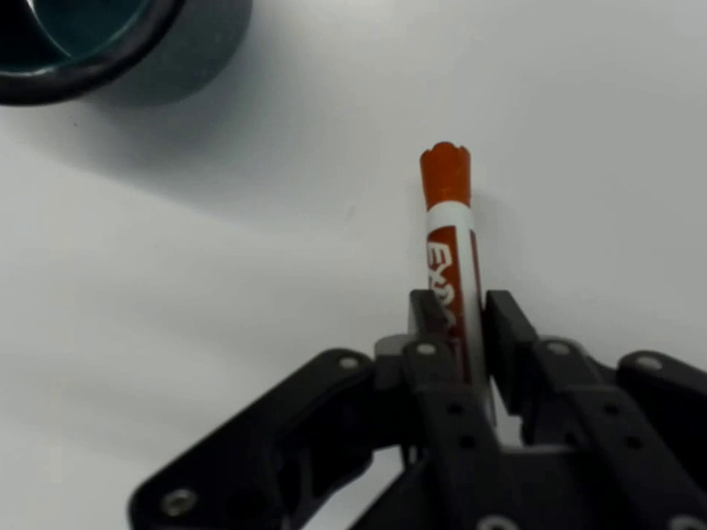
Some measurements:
**Estimate depth: the surface at (644, 71). No need to be exact. Reply in plain English.**
The surface at (644, 71) has a depth from the camera of 228 mm.

**How far does the camera sit from the surface at (687, 270)? No need to be exact. Reply in plain English.**
The surface at (687, 270) is at a depth of 248 mm.

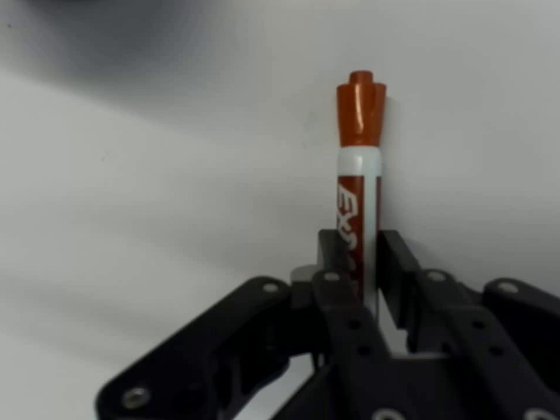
**Estimate depth: the surface at (237, 156). No need to be exact. Reply in plain English.**
The surface at (237, 156) has a depth from the camera of 179 mm.

**How far does the camera sit from the surface at (350, 31)? No need to be exact. Reply in plain English.**
The surface at (350, 31) is at a depth of 163 mm.

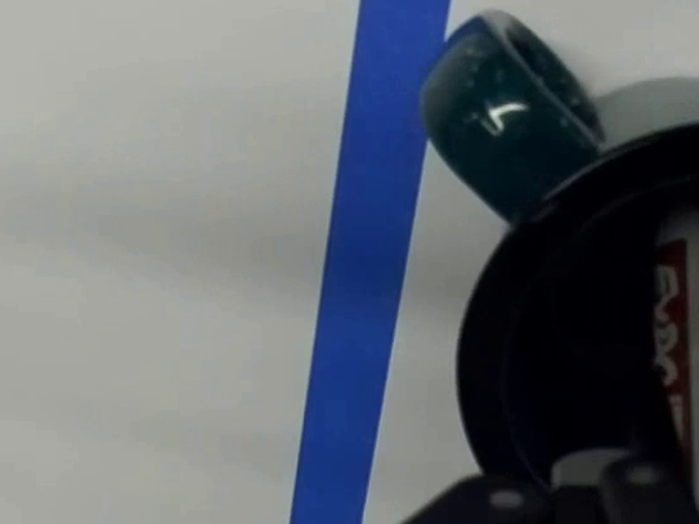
**Estimate depth: the surface at (192, 357). No need to be exact. Reply in plain English.**
The surface at (192, 357) has a depth from the camera of 303 mm.

**How far does the camera sit from the surface at (101, 461)? No need to be exact. Reply in plain English.**
The surface at (101, 461) is at a depth of 322 mm.

